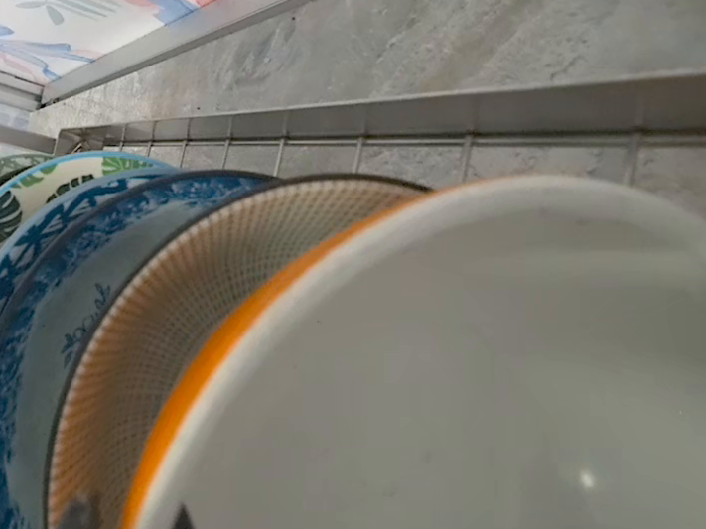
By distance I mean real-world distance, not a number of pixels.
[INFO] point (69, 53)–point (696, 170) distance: 54.4cm
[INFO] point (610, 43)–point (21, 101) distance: 69.5cm
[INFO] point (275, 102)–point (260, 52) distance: 3.5cm
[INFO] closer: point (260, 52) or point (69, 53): point (260, 52)
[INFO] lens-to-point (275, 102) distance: 32.3cm
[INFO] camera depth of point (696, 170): 19.1cm
